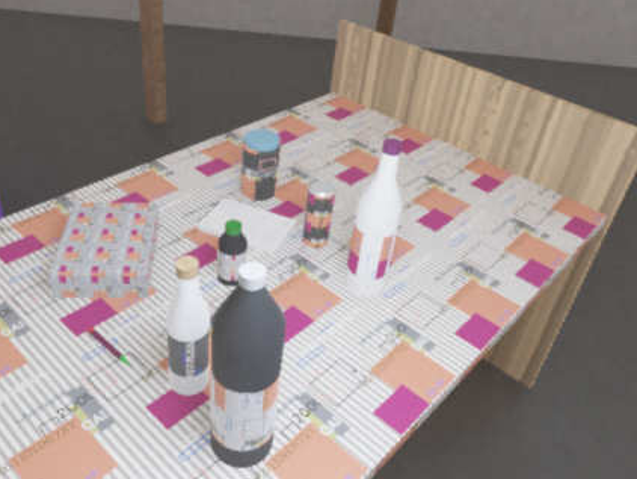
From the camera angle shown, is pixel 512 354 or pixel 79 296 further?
pixel 512 354

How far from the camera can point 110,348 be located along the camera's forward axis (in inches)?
37.09

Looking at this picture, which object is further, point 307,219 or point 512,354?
point 512,354

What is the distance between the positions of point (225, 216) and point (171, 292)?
0.813ft

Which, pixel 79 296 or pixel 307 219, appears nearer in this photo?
pixel 79 296

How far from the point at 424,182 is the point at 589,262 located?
45.7 cm

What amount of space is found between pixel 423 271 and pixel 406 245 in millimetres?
82

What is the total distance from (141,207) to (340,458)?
612 millimetres

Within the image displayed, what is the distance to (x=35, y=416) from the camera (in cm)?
84.4

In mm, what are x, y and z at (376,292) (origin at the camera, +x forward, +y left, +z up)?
(1123, -107, -97)

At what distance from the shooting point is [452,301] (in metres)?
1.14

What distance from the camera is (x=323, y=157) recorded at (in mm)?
1511

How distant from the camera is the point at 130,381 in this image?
910 mm

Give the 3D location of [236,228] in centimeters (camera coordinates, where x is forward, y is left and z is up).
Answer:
(103.7, 14.2, 1.8)

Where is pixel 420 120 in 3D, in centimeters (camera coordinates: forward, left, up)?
(167.2, -28.3, 33.2)

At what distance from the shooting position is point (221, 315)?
0.69 metres

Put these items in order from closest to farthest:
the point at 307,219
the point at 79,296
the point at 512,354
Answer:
1. the point at 79,296
2. the point at 307,219
3. the point at 512,354

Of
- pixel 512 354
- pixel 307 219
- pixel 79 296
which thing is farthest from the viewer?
pixel 512 354

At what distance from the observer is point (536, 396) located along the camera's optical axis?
178.4 cm

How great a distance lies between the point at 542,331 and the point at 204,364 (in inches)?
44.46

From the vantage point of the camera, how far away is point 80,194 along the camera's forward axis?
4.175 ft

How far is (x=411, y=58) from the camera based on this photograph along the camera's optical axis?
1.61m

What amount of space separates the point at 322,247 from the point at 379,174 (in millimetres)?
265
